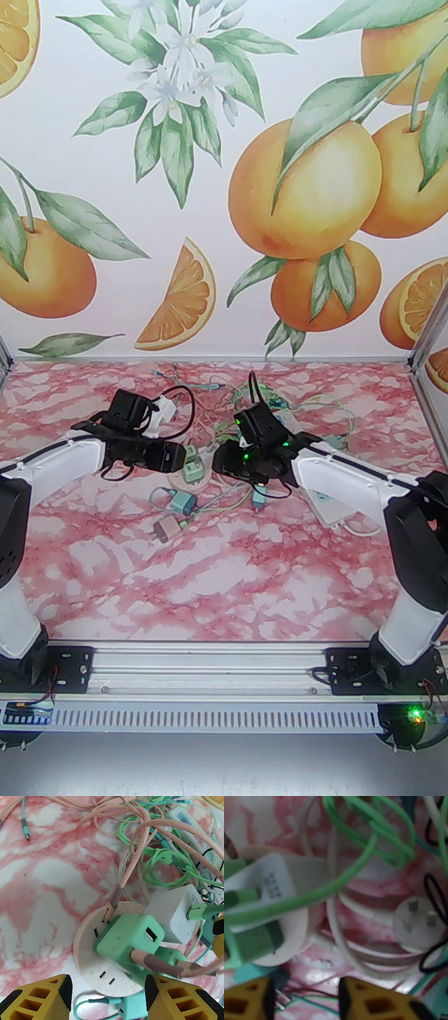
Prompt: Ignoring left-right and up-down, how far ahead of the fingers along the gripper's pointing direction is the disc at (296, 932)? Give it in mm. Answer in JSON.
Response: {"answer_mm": 59}

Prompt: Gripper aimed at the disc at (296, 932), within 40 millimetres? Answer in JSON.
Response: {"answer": true}

